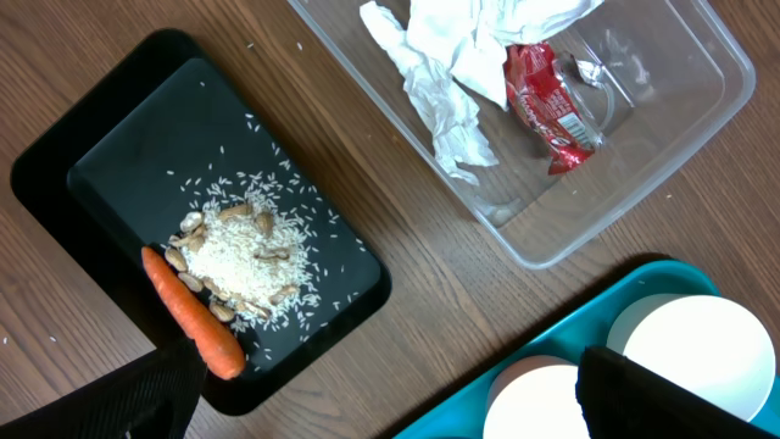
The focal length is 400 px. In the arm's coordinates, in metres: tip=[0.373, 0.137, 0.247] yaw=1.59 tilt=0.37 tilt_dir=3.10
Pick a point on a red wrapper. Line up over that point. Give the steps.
Red wrapper: at (540, 99)
Going straight down, the gripper lands at: (384, 233)
Error right in the image ≈ 0.122 m
Error up in the image ≈ 0.111 m
Image right, in the arm's axes = (cos(yaw), sin(yaw)) = (cos(1.59), sin(1.59)) = (-0.019, 1.000)
Image up, in the arm's axes = (-sin(yaw), cos(yaw)) = (-1.000, -0.019)
Move = error right * image right + error up * image up = 0.122 * (-0.019, 1.000) + 0.111 * (-1.000, -0.019) = (-0.113, 0.120) m
Target = tip + move = (0.373, 0.137) + (-0.113, 0.120) = (0.260, 0.257) m
Length of the move = sqrt((-0.113)^2 + 0.120^2) = 0.165 m
Already lined up (within 0.02 m)? 0.165 >= 0.02, so no
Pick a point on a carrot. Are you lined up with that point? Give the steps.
Carrot: at (221, 351)
Going straight down, the gripper lands at: (384, 233)
Error right in the image ≈ -0.135 m
Error up in the image ≈ -0.097 m
Image right, in the arm's axes = (cos(yaw), sin(yaw)) = (cos(1.59), sin(1.59)) = (-0.019, 1.000)
Image up, in the arm's axes = (-sin(yaw), cos(yaw)) = (-1.000, -0.019)
Move = error right * image right + error up * image up = -0.135 * (-0.019, 1.000) + (-0.097) * (-1.000, -0.019) = (0.100, -0.133) m
Target = tip + move = (0.373, 0.137) + (0.100, -0.133) = (0.473, 0.004) m
Length of the move = sqrt(0.100^2 + (-0.133)^2) = 0.166 m
Lined up (within 0.02 m)? 0.166 >= 0.02, so no
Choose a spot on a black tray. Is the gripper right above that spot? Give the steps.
Black tray: at (150, 126)
Going straight down, the gripper lands at: (384, 233)
Error right in the image ≈ -0.198 m
Error up in the image ≈ 0.089 m
Image right, in the arm's axes = (cos(yaw), sin(yaw)) = (cos(1.59), sin(1.59)) = (-0.019, 1.000)
Image up, in the arm's axes = (-sin(yaw), cos(yaw)) = (-1.000, -0.019)
Move = error right * image right + error up * image up = -0.198 * (-0.019, 1.000) + 0.089 * (-1.000, -0.019) = (-0.085, -0.200) m
Target = tip + move = (0.373, 0.137) + (-0.085, -0.200) = (0.288, -0.063) m
Length of the move = sqrt((-0.085)^2 + (-0.200)^2) = 0.217 m
Lined up (within 0.02 m)? 0.217 >= 0.02, so no
